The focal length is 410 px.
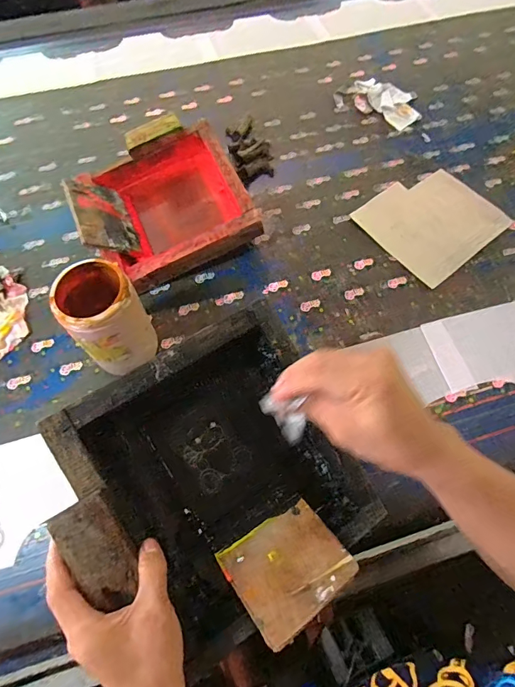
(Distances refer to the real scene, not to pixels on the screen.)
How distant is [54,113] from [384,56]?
72.9 centimetres

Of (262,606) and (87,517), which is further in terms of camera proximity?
(262,606)

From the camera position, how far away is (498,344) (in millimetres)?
628

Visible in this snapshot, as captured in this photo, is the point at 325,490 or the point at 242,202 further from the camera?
the point at 242,202

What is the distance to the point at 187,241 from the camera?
63.6 cm

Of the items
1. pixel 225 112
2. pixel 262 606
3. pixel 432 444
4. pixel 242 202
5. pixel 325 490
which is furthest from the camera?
pixel 225 112

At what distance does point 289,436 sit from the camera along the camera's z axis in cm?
35.0

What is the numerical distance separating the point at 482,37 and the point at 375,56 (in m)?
0.243

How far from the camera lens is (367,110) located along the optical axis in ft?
2.741

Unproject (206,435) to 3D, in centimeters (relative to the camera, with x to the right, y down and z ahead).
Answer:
(-5.3, 9.6, 42.8)

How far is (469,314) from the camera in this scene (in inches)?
25.59

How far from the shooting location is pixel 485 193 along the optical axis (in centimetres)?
75.2

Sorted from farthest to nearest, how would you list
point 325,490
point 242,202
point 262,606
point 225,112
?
point 225,112, point 242,202, point 325,490, point 262,606

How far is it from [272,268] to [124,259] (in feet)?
0.787

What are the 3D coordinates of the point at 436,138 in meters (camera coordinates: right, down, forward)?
(0.353, -0.404, 0.805)

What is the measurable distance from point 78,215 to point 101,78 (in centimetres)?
49.4

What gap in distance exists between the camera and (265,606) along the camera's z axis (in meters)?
0.361

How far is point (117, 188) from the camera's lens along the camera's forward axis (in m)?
0.704

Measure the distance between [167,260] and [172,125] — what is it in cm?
25.9

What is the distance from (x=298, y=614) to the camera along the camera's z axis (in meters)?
0.360

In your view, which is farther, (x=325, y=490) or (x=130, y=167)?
(x=130, y=167)

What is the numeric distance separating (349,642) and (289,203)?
657mm

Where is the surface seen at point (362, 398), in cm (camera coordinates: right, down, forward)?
(7.4, 3.9, 28.9)
